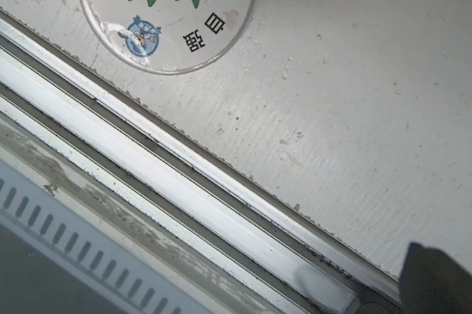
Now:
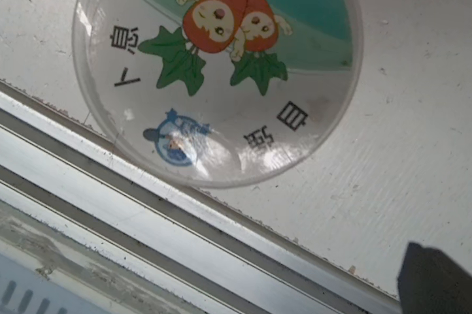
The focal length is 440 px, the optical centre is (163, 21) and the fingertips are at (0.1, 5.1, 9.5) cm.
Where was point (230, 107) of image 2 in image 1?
[174, 15]
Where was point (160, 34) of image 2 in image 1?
out of view
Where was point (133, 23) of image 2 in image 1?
out of view
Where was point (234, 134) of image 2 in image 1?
[176, 35]
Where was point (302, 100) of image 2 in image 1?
[221, 12]
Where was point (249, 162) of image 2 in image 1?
[186, 55]
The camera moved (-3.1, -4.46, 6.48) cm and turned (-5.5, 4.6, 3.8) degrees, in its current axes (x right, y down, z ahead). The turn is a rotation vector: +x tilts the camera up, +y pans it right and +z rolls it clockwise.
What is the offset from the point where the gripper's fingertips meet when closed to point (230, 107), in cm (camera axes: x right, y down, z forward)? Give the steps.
Match in image 1: (174, 15)
Lens distortion: small
Without the rotation = (174, 15) rotated by (5.5, -4.6, -3.8) degrees = (137, -27)
Disparity in y = -27 - 107 = -134 px
Pixels from centre = -27 - 21 = -48 px
Depth = (focal length * move down - pixels from centre * move ahead) / disparity = (440 * (-4.46) - (-48) * 6.48) / (-134) = (-1962.4 - (-311.04)) / (-134) = -1651.36 / (-134) = 12.3 cm
Right of the camera ≈ 1.9 cm
Down from the camera ≈ 2.2 cm
Offset = (right, down, depth) - fingertips = (1.9, 2.2, 12.3) - (0.1, 5.1, 9.5) = (1.8, -2.9, 2.8) cm
Would the fingertips close on that exact spot? no
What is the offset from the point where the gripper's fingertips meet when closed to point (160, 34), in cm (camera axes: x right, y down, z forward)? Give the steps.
Match in image 1: out of view, so can't triangulate
Estimated depth ≈ 12.8 cm
Right of the camera = (x - centre x) * depth / focal length = (160 - 163) * 12.8 / 440 = -0.1 cm
Down from the camera = (y - centre y) * depth / focal length = (34 - 21) * 12.8 / 440 = 0.4 cm
Offset = (right, down, depth) - fingertips = (-0.1, 0.4, 12.8) - (0.1, 5.1, 9.5) = (-0.2, -4.7, 3.3) cm
Would the fingertips close on that exact spot? no
